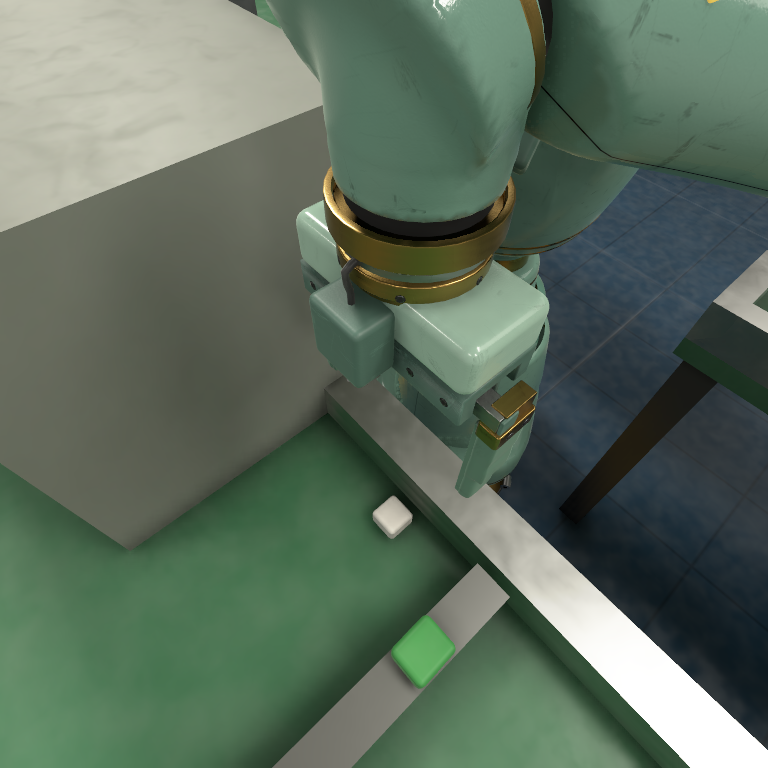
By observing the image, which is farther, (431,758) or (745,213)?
(745,213)

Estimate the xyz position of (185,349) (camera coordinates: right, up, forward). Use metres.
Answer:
(-0.145, 0.025, 0.351)

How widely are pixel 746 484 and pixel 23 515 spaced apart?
1715mm

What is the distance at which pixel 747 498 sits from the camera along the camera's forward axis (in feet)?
4.58

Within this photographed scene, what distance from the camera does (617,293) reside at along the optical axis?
1869 mm

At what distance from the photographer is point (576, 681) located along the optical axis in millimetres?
407

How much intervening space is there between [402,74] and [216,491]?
465 mm

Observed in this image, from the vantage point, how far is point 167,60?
1.098 feet

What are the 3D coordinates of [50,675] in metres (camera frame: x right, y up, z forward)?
(-0.282, -0.246, 0.408)

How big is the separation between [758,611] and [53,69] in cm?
167.3

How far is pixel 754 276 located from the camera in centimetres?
73.6

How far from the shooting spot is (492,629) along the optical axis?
430 millimetres

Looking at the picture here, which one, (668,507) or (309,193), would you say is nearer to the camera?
(309,193)

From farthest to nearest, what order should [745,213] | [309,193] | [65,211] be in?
1. [745,213]
2. [309,193]
3. [65,211]

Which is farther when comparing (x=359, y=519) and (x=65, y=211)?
(x=359, y=519)

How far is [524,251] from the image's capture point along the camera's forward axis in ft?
2.40

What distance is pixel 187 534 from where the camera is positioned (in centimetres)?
47.7

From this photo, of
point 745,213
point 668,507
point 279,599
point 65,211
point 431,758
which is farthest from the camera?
point 745,213

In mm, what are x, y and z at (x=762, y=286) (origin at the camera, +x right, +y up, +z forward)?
(568, 146, 724)

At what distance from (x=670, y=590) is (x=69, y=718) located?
1342 mm

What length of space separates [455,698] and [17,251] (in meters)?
0.44

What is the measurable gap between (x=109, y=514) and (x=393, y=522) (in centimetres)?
25.0

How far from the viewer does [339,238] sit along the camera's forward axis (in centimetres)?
16.9
